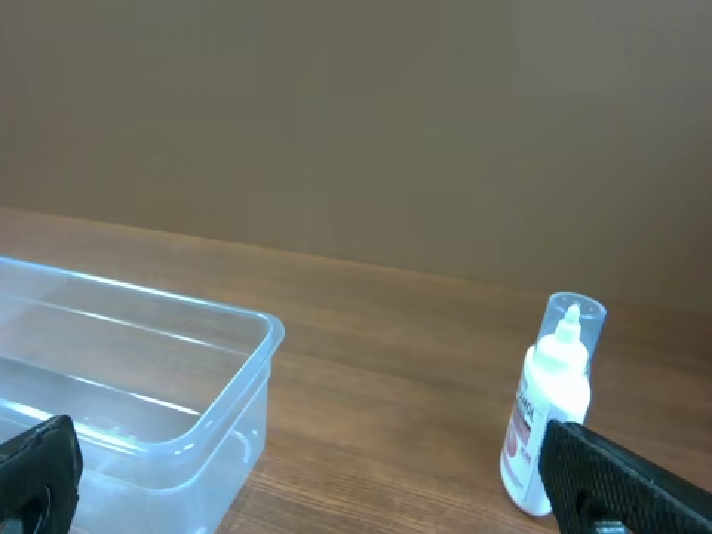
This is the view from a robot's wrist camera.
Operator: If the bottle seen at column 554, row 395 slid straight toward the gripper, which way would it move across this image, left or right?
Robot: left
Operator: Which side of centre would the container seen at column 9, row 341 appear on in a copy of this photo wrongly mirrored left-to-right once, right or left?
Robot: right
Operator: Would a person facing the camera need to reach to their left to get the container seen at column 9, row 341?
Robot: no
